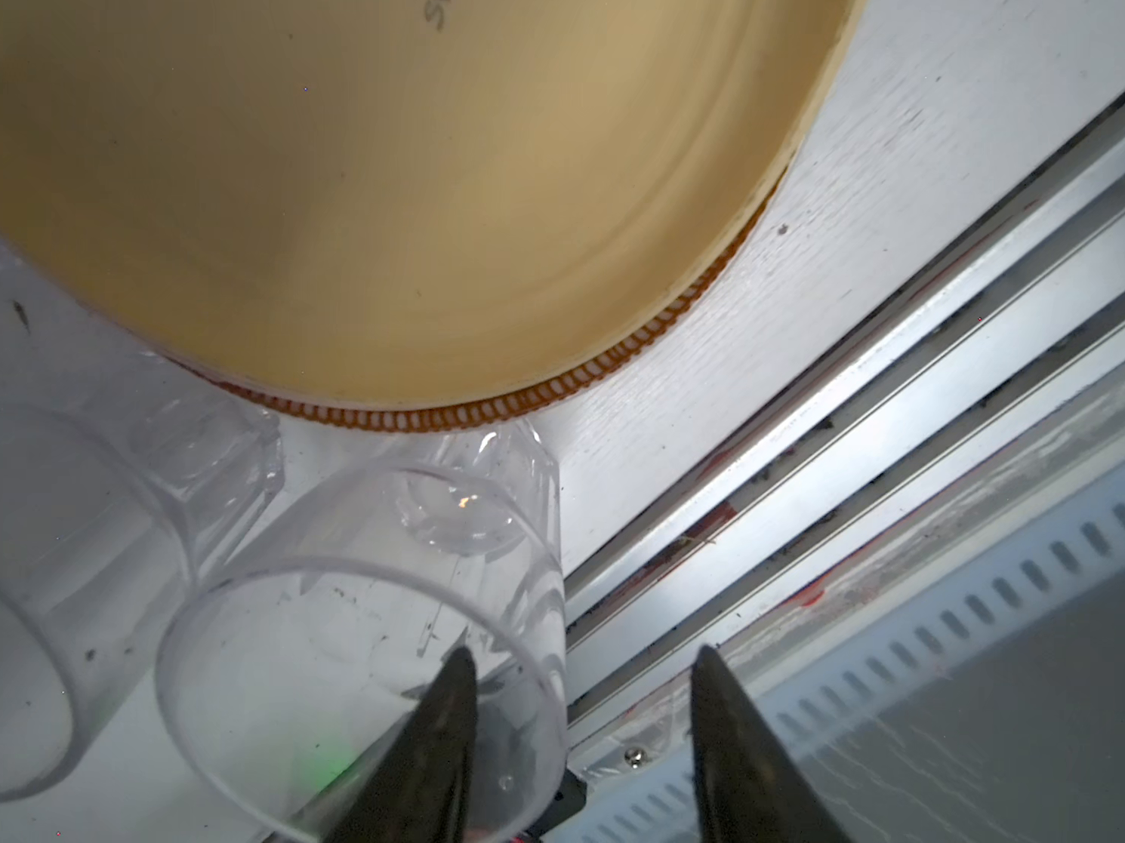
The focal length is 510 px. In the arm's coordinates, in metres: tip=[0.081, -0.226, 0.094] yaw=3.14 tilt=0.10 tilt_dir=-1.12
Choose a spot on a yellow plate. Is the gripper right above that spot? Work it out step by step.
Yellow plate: at (408, 172)
Where the gripper would land: (586, 433)
Gap right in the image ≈ -0.043 m
Gap up in the image ≈ 0.080 m
Image right, in the arm's axes = (cos(yaw), sin(yaw)) = (cos(3.14), sin(3.14)) = (-1.000, 0.002)
Image up, in the arm's axes = (-sin(yaw), cos(yaw)) = (-0.002, -1.000)
Move = gap right · image right + gap up · image up = -0.043 · (-1.000, 0.002) + 0.080 · (-0.002, -1.000) = (0.043, -0.080) m
Goal = tip + move = (0.081, -0.226) + (0.043, -0.080) = (0.124, -0.306) m
Length of the move = √(0.043² + (-0.080)²) = 0.091 m
Lined up (within 0.02 m)? 0.091 ≥ 0.02, so no
